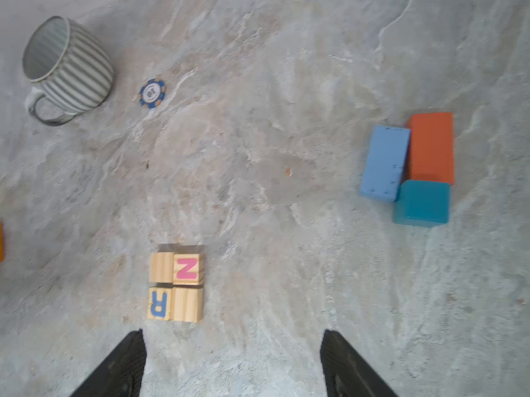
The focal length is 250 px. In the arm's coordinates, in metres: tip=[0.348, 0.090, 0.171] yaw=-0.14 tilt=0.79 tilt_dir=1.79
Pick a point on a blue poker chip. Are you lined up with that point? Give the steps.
Blue poker chip: at (153, 88)
Where the gripper would land, going straight down: (282, 302)
Error right in the picture ≈ -0.157 m
Error up in the picture ≈ 0.255 m
Picture right, in the arm's axes = (cos(yaw), sin(yaw)) = (cos(-0.14), sin(-0.14)) = (0.990, -0.140)
Picture up, in the arm's axes = (-sin(yaw), cos(yaw)) = (0.140, 0.990)
Move = error right × picture right + error up × picture up = -0.157 × (0.990, -0.140) + 0.255 × (0.140, 0.990) = (-0.120, 0.274) m
New position = tip + move = (0.348, 0.090) + (-0.120, 0.274) = (0.228, 0.364) m
Length of the move = √((-0.120)² + 0.274²) = 0.299 m
Lined up (within 0.02 m)? 0.299 ≥ 0.02, so no
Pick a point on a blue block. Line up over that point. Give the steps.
Blue block: at (386, 153)
Where the gripper would land, going straight down: (282, 302)
Error right in the picture ≈ 0.102 m
Error up in the picture ≈ 0.122 m
Picture right, in the arm's axes = (cos(yaw), sin(yaw)) = (cos(-0.14), sin(-0.14)) = (0.990, -0.140)
Picture up, in the arm's axes = (-sin(yaw), cos(yaw)) = (0.140, 0.990)
Move = error right × picture right + error up × picture up = 0.102 × (0.990, -0.140) + 0.122 × (0.140, 0.990) = (0.118, 0.106) m
New position = tip + move = (0.348, 0.090) + (0.118, 0.106) = (0.466, 0.196) m
Length of the move = √(0.118² + 0.106²) = 0.159 m
Lined up before moving (within 0.02 m)? 0.159 ≥ 0.02, so no
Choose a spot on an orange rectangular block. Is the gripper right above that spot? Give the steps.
Orange rectangular block: at (430, 156)
Where the gripper would land, going straight down: (282, 302)
Error right in the picture ≈ 0.133 m
Error up in the picture ≈ 0.115 m
Picture right, in the arm's axes = (cos(yaw), sin(yaw)) = (cos(-0.14), sin(-0.14)) = (0.990, -0.140)
Picture up, in the arm's axes = (-sin(yaw), cos(yaw)) = (0.140, 0.990)
Move = error right × picture right + error up × picture up = 0.133 × (0.990, -0.140) + 0.115 × (0.140, 0.990) = (0.148, 0.095) m
New position = tip + move = (0.348, 0.090) + (0.148, 0.095) = (0.496, 0.185) m
Length of the move = √(0.148² + 0.095²) = 0.176 m
Lined up (within 0.02 m)? 0.176 ≥ 0.02, so no
